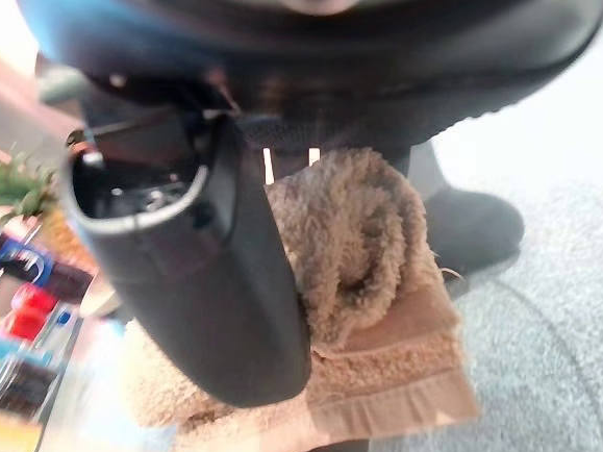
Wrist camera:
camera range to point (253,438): 11.9 cm.
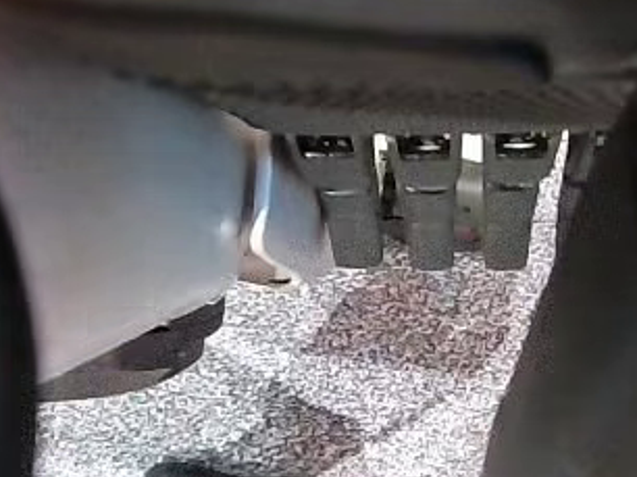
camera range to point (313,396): 53.8 cm.
